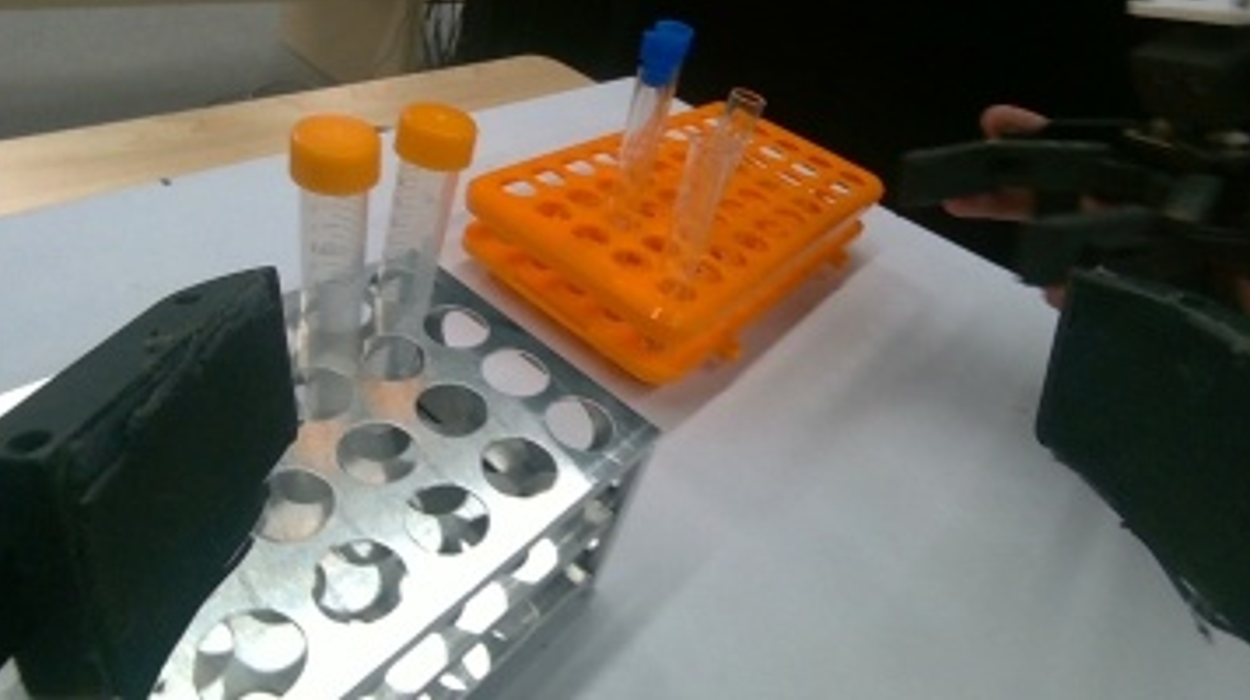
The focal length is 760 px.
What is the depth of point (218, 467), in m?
0.073
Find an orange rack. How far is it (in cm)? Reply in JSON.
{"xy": [575, 260], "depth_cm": 31.5}
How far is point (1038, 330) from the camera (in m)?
0.453
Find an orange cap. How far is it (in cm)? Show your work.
Pixel: (334, 141)
Edges: (292, 155), (379, 155)
Span in pixels = 379 - 292 = 87 px
Real span ≈ 1.9 cm
Depth = focal length · real span / span in pixels = 760 · 1.9 / 87 = 16.6 cm
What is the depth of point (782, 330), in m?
0.394
